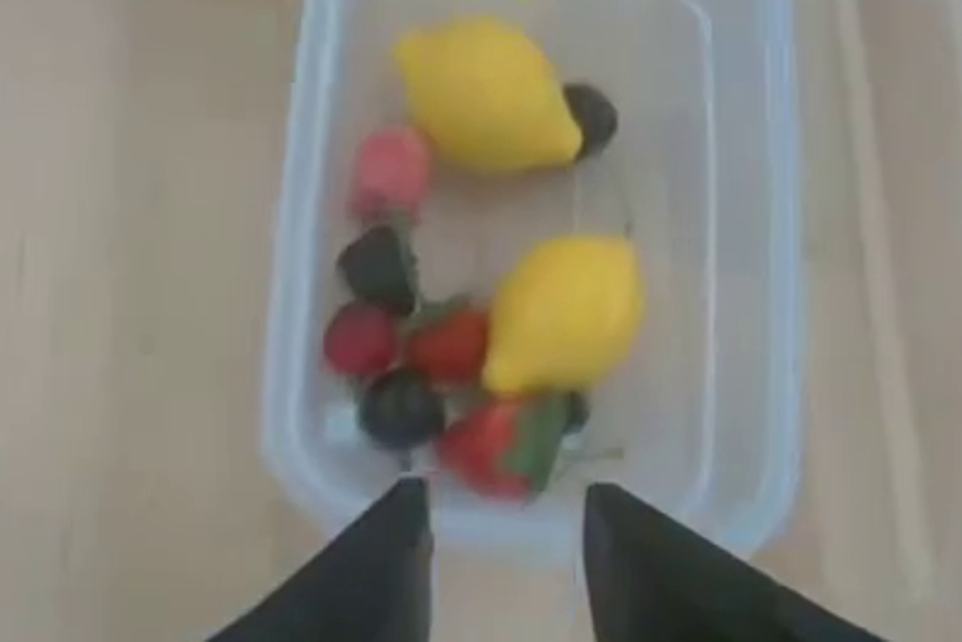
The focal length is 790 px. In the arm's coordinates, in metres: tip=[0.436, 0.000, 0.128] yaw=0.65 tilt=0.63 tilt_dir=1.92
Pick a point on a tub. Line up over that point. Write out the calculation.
Tub: pixel (525, 487)
Spot straight below the gripper: (374, 569)
Offset right in the picture ≈ 0.044 m
Offset up in the picture ≈ 0.025 m
Picture right, in the arm's axes = (cos(yaw), sin(yaw)) = (cos(0.65), sin(0.65)) = (0.796, 0.605)
Picture up, in the arm's axes = (-sin(yaw), cos(yaw)) = (-0.605, 0.796)
Move = offset right × picture right + offset up × picture up = 0.044 × (0.796, 0.605) + 0.025 × (-0.605, 0.796) = (0.020, 0.047) m
Goal = tip + move = (0.436, 0.000) + (0.020, 0.047) = (0.456, 0.047) m
Length of the move = √(0.020² + 0.047²) = 0.051 m
Lined up to begin with (within 0.02 m)? 0.051 ≥ 0.02, so no
